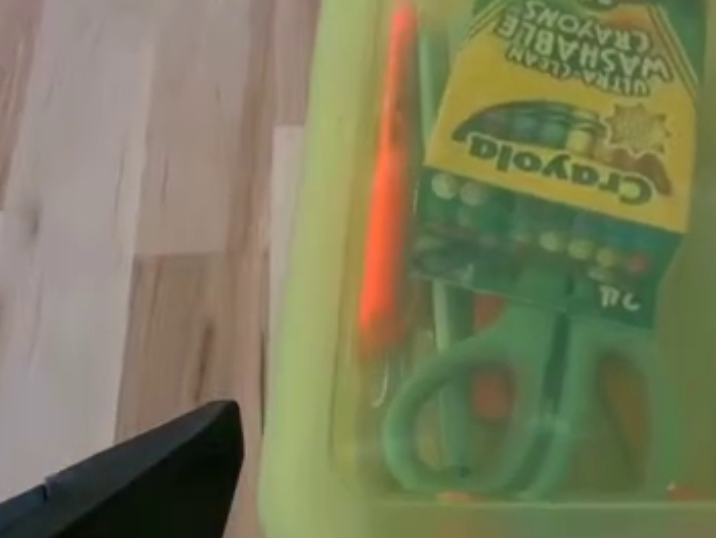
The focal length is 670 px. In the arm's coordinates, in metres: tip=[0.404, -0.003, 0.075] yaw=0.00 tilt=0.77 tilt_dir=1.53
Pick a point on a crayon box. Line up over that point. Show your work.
Crayon box: at (579, 101)
Spot straight below the gripper: (465, 514)
Gap right in the image ~ 0.030 m
Gap up in the image ~ 0.104 m
Image right, in the arm's axes = (cos(yaw), sin(yaw)) = (cos(0.00), sin(0.00)) = (1.000, 0.000)
Image up, in the arm's axes = (-sin(yaw), cos(yaw)) = (0.000, 1.000)
Move = gap right * image right + gap up * image up = 0.030 * (1.000, 0.000) + 0.104 * (0.000, 1.000) = (0.030, 0.104) m
New position = tip + move = (0.404, -0.003) + (0.030, 0.104) = (0.434, 0.101) m
Distance to move = sqrt(0.030**2 + 0.104**2) = 0.108 m
Lined up before moving (within 0.02 m)? 0.108 >= 0.02, so no
